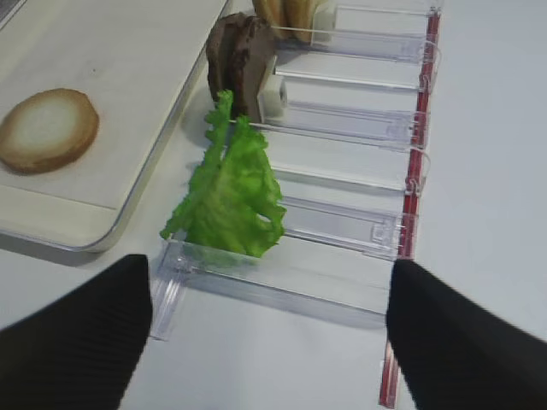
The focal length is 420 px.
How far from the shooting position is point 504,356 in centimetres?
7.0

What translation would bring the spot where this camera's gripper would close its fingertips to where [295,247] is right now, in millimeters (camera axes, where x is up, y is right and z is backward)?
(-18, 16, -208)

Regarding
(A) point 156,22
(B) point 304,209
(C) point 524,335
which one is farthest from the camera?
(A) point 156,22

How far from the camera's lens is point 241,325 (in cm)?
30.4

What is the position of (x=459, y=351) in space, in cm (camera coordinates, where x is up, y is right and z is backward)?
(-3.1, 3.6, -8.2)

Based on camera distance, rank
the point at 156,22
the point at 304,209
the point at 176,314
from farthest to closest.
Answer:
1. the point at 156,22
2. the point at 304,209
3. the point at 176,314

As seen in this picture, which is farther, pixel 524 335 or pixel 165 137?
pixel 165 137

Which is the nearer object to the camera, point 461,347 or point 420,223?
point 461,347

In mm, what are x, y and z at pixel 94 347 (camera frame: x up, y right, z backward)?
(-32, -37, -87)

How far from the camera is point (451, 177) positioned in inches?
13.65

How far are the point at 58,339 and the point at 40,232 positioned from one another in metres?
0.33

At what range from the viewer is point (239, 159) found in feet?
0.92

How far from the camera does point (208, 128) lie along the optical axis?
404 millimetres

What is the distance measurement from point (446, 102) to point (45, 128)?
37.6cm

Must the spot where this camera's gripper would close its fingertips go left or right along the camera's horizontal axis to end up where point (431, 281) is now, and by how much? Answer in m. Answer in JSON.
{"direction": "right", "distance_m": 0.039}

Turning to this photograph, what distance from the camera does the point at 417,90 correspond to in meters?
0.40

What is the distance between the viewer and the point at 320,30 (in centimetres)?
41.9

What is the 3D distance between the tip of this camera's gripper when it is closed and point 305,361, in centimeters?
18.9

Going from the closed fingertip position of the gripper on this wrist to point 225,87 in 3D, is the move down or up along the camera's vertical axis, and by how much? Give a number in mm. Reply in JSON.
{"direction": "up", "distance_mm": 110}

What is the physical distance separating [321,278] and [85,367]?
24.5cm

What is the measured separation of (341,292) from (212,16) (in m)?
0.35

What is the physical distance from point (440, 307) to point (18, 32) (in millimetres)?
581

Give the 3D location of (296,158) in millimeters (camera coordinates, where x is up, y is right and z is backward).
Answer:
(30, 18, -374)

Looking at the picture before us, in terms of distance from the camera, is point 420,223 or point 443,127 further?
point 443,127

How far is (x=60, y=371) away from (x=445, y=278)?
28.4cm

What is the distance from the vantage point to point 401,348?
111 millimetres

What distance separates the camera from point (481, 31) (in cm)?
43.0
